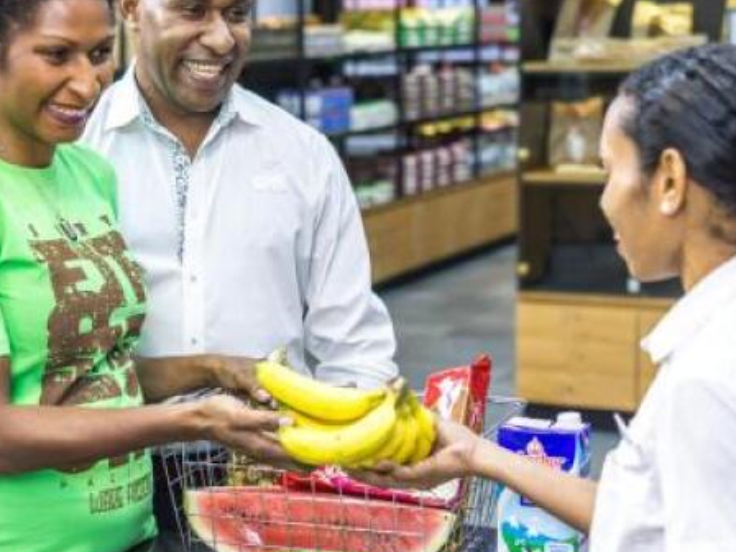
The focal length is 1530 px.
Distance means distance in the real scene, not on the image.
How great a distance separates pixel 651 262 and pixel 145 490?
856 millimetres

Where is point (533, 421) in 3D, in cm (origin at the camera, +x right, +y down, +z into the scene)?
(22, 19, 200)

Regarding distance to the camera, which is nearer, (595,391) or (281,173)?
(281,173)

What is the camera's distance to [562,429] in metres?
1.94

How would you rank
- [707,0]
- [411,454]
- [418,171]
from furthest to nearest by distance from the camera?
[418,171] > [707,0] > [411,454]

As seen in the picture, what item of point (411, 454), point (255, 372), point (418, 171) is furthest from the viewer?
point (418, 171)

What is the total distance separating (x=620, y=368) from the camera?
20.7 feet

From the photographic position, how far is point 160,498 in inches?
92.4

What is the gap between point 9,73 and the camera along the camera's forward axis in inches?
77.7

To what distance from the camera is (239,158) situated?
2.56 meters

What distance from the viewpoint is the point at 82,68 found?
78.2 inches

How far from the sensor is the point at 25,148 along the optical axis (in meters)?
2.03

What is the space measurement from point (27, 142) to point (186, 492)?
0.51 m

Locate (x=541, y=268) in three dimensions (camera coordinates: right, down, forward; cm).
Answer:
(74, -3, 656)

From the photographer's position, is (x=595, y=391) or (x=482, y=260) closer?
(x=595, y=391)

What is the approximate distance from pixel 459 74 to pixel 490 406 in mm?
8557

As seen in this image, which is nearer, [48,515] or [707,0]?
[48,515]

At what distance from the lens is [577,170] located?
6.38m

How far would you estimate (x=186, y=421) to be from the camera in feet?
6.22

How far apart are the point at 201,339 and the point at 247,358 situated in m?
0.21

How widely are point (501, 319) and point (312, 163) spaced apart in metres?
6.46

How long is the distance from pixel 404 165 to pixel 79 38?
8.16 m

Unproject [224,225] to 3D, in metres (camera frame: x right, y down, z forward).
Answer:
(-0.24, -0.08, 2.51)
